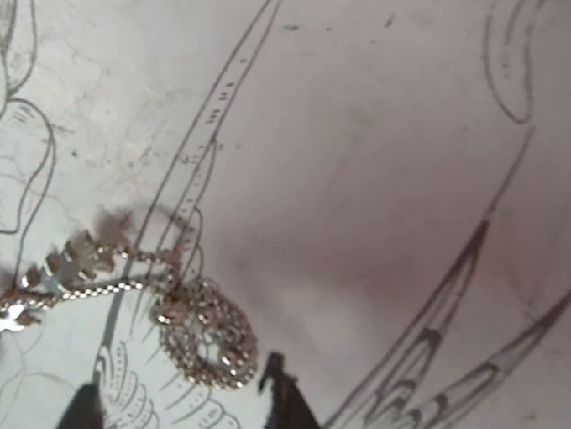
checking depth order, pixel (x=517, y=62) or pixel (x=275, y=312) nearer the camera?
a) pixel (x=517, y=62) b) pixel (x=275, y=312)
Answer: a) pixel (x=517, y=62)
What's the depth of pixel (x=162, y=50) in this frame?
a) 180 millimetres b) 111 millimetres
Answer: b) 111 millimetres
How far is pixel (x=162, y=50) to pixel (x=96, y=218)?
a) 39 millimetres b) 68 millimetres c) 117 millimetres d) 23 millimetres
Answer: a) 39 millimetres
Is pixel (x=146, y=185) less than 280 millimetres from the camera?
a) Yes b) No
Answer: a) Yes
How far does the camera sit from pixel (x=311, y=252)?
a) 61 millimetres b) 274 millimetres c) 129 millimetres
Answer: c) 129 millimetres
What's the depth to pixel (x=96, y=218)?
a) 126 millimetres b) 189 millimetres c) 427 millimetres d) 284 millimetres
Answer: a) 126 millimetres
